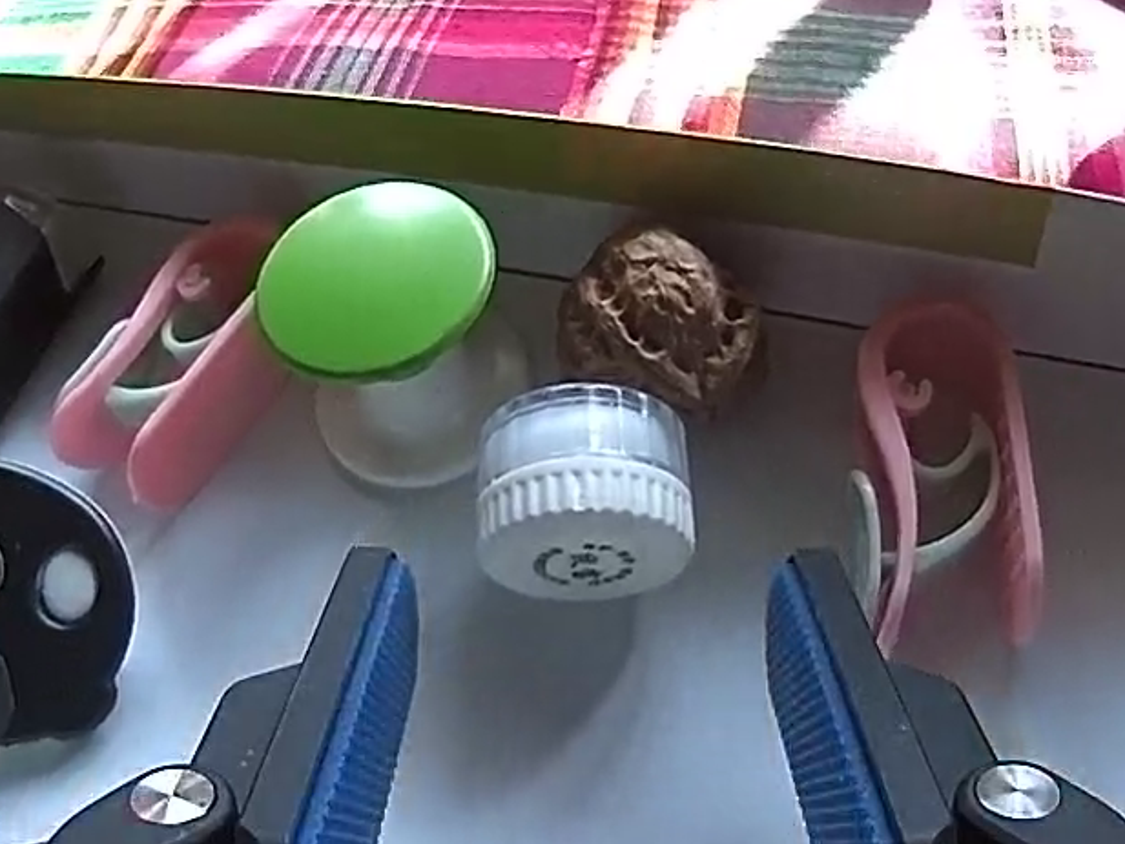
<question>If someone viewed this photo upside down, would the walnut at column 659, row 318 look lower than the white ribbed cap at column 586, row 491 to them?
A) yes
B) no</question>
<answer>A) yes</answer>
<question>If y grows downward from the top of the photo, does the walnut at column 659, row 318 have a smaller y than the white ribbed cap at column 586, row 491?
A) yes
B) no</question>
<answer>A) yes</answer>
